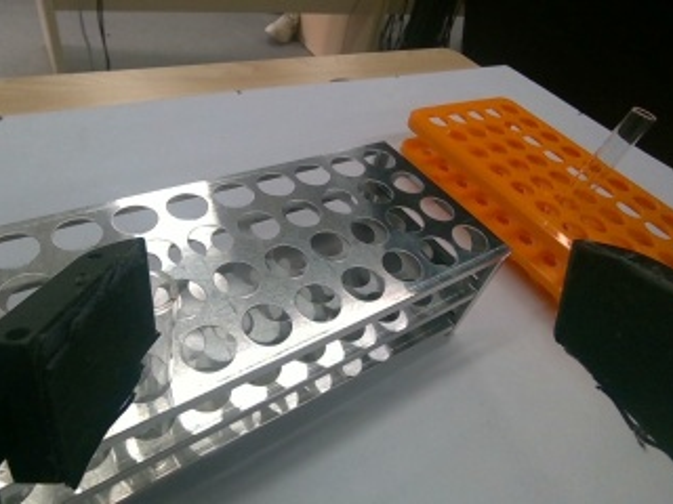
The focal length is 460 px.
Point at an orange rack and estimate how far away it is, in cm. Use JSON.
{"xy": [501, 160], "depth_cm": 33.7}
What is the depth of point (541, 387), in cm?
26.1
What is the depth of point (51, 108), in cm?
39.7
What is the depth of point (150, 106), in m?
0.39
